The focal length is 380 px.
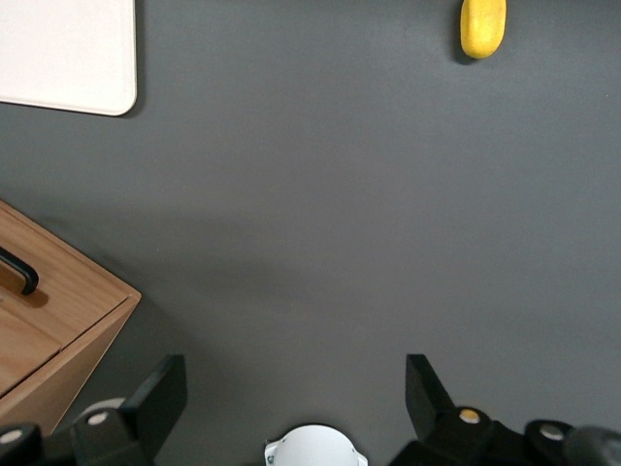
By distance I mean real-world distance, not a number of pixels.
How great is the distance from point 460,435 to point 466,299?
53.9 cm

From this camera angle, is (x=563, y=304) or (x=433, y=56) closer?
(x=433, y=56)

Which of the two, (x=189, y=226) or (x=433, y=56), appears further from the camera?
(x=189, y=226)

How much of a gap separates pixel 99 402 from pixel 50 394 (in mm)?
241

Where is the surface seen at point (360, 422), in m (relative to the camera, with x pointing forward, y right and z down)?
(0.662, 0.081, 0.337)

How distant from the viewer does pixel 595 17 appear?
46.5 centimetres

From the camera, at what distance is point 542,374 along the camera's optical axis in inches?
24.39

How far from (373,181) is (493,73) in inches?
8.22

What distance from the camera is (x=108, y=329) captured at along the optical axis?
52.1 cm

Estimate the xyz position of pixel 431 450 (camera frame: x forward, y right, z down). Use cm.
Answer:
(7.7, 2.4, 4.5)

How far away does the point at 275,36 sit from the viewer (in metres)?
0.484

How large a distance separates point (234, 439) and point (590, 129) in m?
0.759

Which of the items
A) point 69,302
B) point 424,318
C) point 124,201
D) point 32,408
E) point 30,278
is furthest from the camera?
point 424,318

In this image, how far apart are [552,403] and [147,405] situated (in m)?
0.738

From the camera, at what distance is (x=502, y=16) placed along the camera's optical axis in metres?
0.429

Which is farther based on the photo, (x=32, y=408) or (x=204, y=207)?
(x=204, y=207)

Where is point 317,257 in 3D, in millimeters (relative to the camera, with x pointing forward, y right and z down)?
(572, 4, 37)

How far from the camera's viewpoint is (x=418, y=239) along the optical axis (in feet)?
1.830

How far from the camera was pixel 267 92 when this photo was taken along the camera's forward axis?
19.87 inches

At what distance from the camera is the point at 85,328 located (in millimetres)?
480

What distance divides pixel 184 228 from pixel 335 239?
0.748ft

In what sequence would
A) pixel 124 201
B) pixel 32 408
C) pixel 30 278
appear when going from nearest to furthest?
1. pixel 32 408
2. pixel 30 278
3. pixel 124 201

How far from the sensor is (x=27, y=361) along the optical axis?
40.0 centimetres
